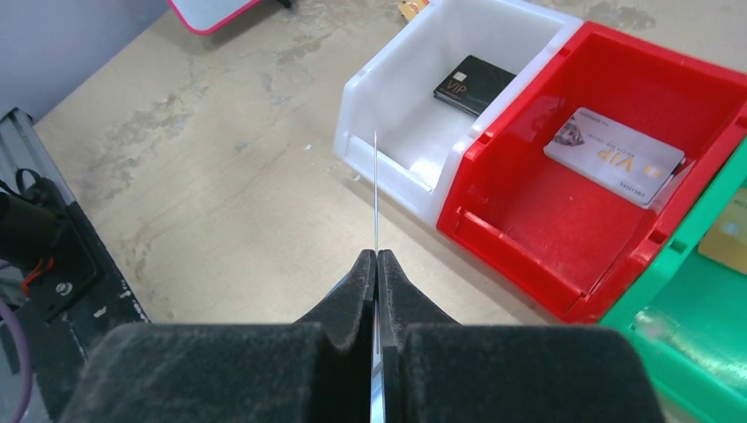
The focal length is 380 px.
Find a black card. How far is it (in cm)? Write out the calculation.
Position in the image: (478, 79)
Opposite edges: (453, 106), (492, 64)
Span in the image = √((492 − 453)² + (106 − 64)²) = 57 px
Actual span ≈ 5.6 cm
Depth = focal length × actual span / span in the image = 380 × 5.6 / 57 = 37.3 cm
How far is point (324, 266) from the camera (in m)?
0.333
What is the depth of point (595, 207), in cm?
29.2
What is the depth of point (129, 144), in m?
0.477
